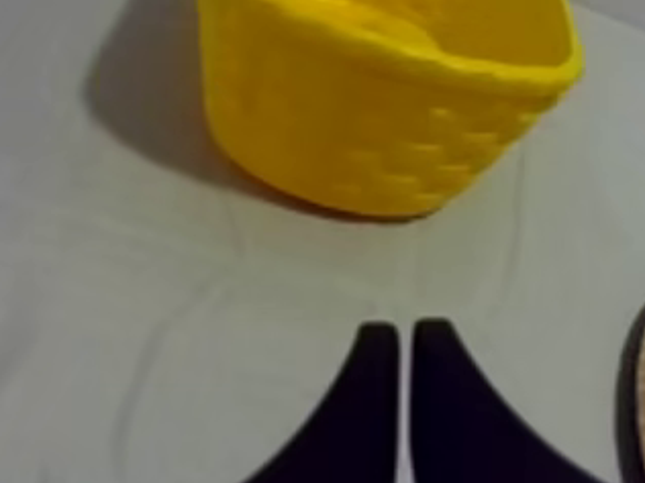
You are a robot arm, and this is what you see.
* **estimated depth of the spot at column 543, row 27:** 39.7cm
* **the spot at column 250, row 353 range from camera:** 33.3cm
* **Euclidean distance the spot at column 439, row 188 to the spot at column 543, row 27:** 10.4cm
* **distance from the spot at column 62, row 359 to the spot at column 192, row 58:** 23.2cm
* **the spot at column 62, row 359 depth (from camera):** 30.5cm
